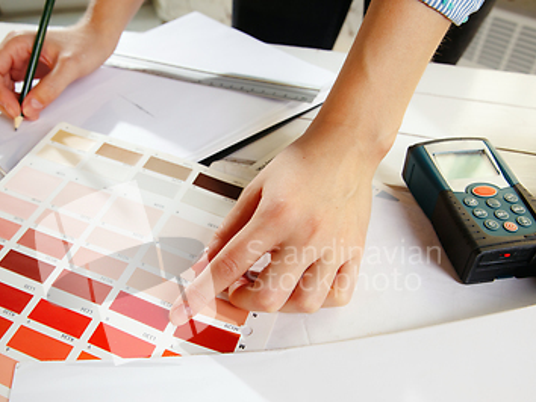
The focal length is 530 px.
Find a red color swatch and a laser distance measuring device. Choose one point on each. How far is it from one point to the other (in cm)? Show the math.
Red color swatch: pixel (208, 336), depth ≈ 34.6 cm
Laser distance measuring device: pixel (482, 210), depth ≈ 37.7 cm
Offset across the image ≈ 21.1 cm
Depth offset = 37.7 - 34.6 = 3.1 cm
Total distance = √(offset across the image² + depth offset²) = √(21.1² + 3.1²) = 21.3 cm
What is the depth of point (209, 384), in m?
0.322
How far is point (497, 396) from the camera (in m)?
0.314
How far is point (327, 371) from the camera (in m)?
0.329
